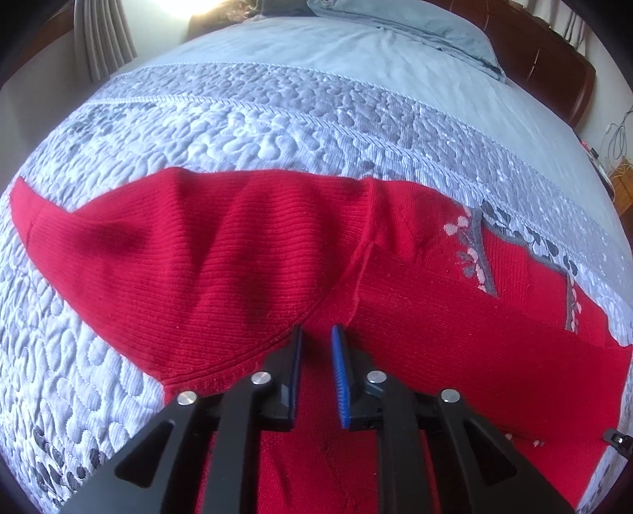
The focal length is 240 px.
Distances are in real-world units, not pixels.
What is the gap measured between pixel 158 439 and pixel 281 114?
0.275 m

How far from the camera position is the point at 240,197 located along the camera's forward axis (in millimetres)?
154

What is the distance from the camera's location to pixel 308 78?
271 millimetres

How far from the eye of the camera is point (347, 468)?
9.0cm

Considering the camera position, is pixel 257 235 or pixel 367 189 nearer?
pixel 257 235

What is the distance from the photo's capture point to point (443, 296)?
0.140 metres

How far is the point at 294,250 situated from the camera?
5.53 inches

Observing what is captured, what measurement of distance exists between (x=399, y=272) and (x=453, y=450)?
113mm

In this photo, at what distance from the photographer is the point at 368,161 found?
0.666 feet

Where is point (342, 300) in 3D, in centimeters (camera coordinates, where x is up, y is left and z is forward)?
(-1.7, -1.5, 13.2)

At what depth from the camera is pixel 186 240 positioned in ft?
0.428

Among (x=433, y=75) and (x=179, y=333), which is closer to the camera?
(x=179, y=333)

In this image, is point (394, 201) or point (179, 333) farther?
point (394, 201)

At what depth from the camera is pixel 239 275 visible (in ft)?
0.420

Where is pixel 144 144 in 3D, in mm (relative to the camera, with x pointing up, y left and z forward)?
(128, 176, 179)

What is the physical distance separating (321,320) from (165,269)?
9.4 centimetres

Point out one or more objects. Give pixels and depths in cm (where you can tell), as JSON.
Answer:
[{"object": "red knit sweater", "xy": [245, 253], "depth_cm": 13.5}, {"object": "plain blue sheet", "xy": [316, 43]}, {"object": "quilted pale-blue bedspread", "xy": [197, 131], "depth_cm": 19.3}, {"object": "pillow", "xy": [447, 35]}, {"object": "curtain", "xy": [103, 40]}]

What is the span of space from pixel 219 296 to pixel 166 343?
39mm
